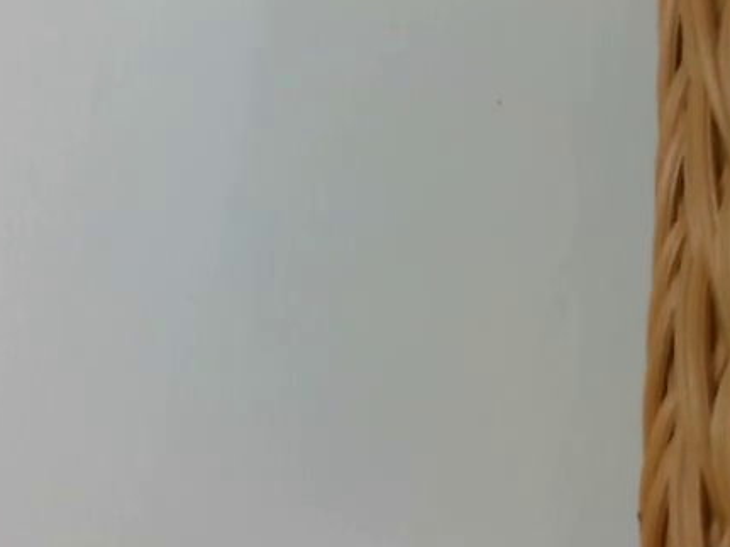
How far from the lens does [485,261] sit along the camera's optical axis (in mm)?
194

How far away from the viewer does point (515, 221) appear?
196 millimetres

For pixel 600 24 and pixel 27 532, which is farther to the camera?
pixel 600 24

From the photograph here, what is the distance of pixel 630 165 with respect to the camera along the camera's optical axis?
20.3 cm

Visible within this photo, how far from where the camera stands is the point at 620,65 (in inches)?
8.10

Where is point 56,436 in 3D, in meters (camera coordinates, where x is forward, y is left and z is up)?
(0.175, 0.052, -0.027)

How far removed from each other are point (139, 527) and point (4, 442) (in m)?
0.026

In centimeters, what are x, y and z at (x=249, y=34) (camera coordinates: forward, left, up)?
(19.3, 2.1, 4.3)

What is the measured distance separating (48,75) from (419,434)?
9.1 cm

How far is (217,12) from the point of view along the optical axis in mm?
193

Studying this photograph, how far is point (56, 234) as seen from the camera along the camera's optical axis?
181 millimetres

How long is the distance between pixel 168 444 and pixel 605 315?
84 millimetres

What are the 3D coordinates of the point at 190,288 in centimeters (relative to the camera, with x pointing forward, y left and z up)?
(18.4, 3.1, -0.3)

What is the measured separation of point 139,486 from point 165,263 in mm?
39

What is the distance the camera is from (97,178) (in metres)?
0.184

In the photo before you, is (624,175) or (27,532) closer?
(27,532)

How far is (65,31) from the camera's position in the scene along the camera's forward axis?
0.613 feet

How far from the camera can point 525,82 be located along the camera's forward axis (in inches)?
7.93

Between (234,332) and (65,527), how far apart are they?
0.141 ft

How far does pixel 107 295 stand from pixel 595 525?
9.7cm
